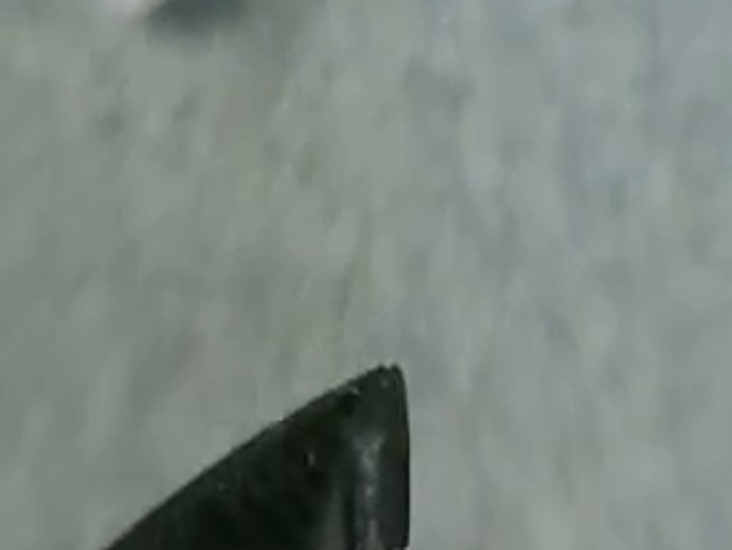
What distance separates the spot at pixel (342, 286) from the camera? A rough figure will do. Approximately 27 cm.
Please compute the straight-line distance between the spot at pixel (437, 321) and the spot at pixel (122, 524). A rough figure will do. Somewhere around 8 cm.
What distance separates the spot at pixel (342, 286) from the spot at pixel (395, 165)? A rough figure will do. approx 3 cm
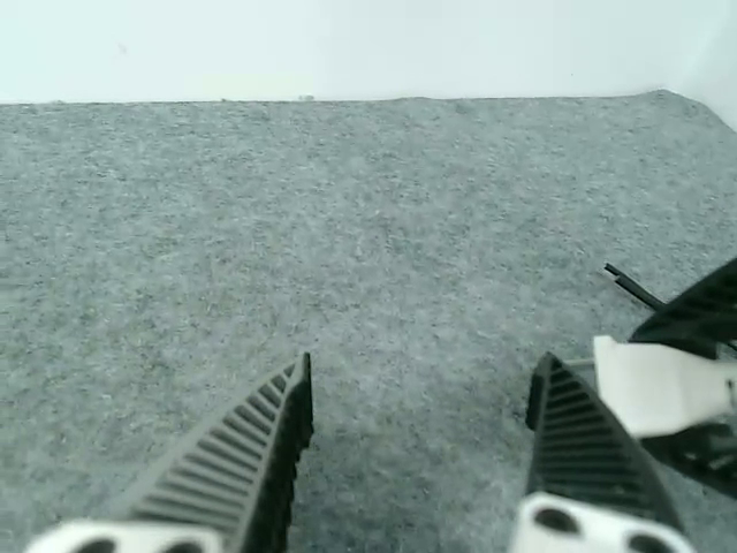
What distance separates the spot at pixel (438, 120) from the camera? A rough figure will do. Approximately 50 cm.
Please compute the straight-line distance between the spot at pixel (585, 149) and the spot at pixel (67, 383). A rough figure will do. Somewhere around 48 cm.
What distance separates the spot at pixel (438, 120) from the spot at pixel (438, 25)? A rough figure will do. approx 9 cm
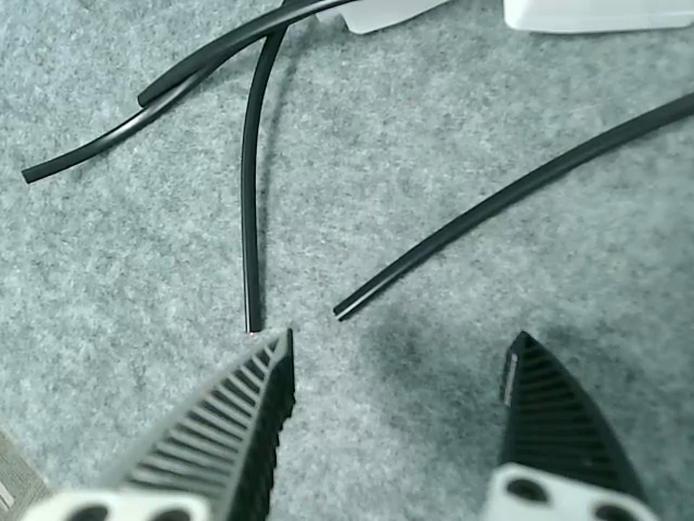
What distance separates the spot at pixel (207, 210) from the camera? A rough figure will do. Approximately 17 cm.
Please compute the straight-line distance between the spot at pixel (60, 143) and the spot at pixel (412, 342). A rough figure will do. Somewhere around 16 cm.
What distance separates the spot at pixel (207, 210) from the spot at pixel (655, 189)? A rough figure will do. approx 14 cm
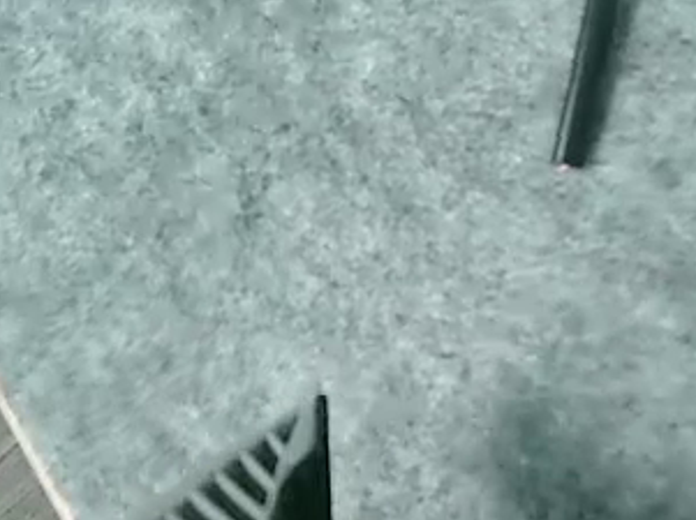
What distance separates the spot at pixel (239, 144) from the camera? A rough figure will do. Approximately 16 cm.
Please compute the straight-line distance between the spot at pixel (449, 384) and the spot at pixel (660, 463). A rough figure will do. Somewhere around 3 cm.
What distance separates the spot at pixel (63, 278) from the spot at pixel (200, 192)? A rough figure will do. approx 3 cm
